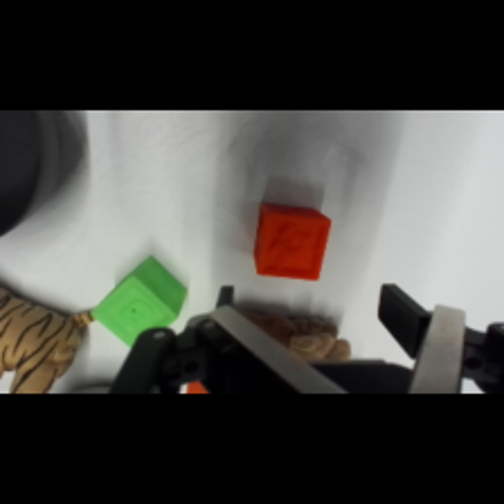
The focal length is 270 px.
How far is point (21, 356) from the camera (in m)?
0.240
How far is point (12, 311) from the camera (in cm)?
25.3
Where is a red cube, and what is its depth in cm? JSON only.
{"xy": [291, 241], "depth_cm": 22.1}
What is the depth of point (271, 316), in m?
0.284
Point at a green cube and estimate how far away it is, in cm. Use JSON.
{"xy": [149, 298], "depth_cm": 23.7}
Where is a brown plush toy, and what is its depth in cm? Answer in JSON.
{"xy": [39, 343], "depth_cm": 24.7}
